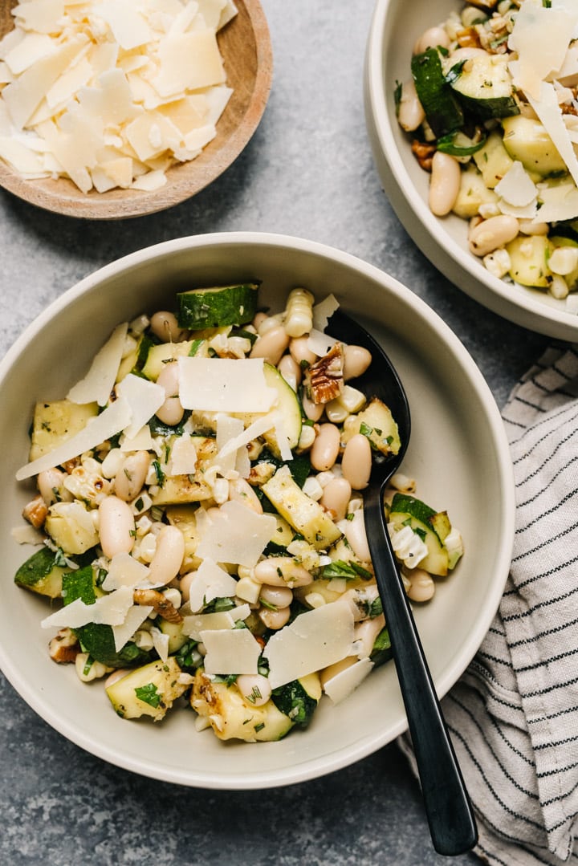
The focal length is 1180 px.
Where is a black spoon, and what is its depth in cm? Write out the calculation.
Pixel: (400, 616)
Opposite edges: (339, 309), (448, 851)
Span in pixels = sqrt((448 - 339)^2 + (851 - 309)^2) = 553 px
Real span: about 16.1 cm
Distance from the camera = focal length * real span / span in pixels = 1180 * 16.1 / 553 = 34.4 cm
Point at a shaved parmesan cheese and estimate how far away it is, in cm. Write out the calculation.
Pixel: (83, 439)
Opposite edges: (17, 480), (130, 408)
Span in pixels = sqrt((130 - 17)^2 + (480 - 408)^2) = 134 px
Real span: about 4.1 cm
Distance from the camera = focal length * real span / span in pixels = 1180 * 4.1 / 134 = 36.1 cm
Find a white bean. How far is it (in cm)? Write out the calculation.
Pixel: (444, 184)
Opposite edges: (441, 216), (446, 153)
Span in pixels = sqrt((446 - 441)^2 + (216 - 153)^2) = 63 px
Real span: about 2.1 cm
Distance from the camera = focal length * real span / span in pixels = 1180 * 2.1 / 63 = 39.3 cm
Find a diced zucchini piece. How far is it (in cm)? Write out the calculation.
Pixel: (237, 712)
Opposite edges: (192, 691), (284, 735)
Span in pixels = sqrt((284 - 192)^2 + (735 - 691)^2) = 102 px
Real span: about 3.2 cm
Distance from the camera = focal length * real span / span in pixels = 1180 * 3.2 / 102 = 37.0 cm
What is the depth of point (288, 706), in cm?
36.7
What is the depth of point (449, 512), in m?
0.396
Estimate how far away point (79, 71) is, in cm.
38.6
